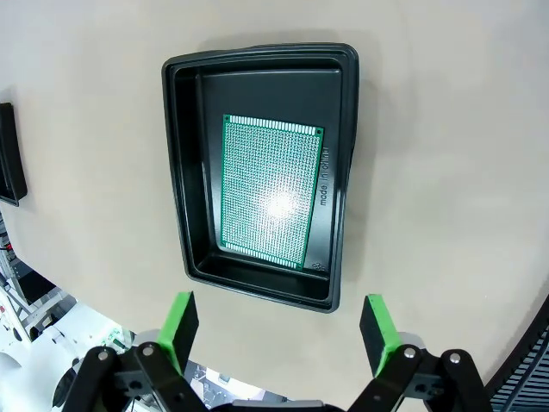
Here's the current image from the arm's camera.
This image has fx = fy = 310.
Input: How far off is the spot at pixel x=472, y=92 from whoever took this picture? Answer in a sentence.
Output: From the lens, the spot at pixel x=472, y=92 is about 0.164 m away.
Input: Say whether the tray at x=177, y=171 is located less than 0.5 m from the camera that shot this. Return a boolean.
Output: true
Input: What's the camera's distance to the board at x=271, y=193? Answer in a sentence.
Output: From the viewpoint of this photo, the board at x=271, y=193 is 0.246 m away.
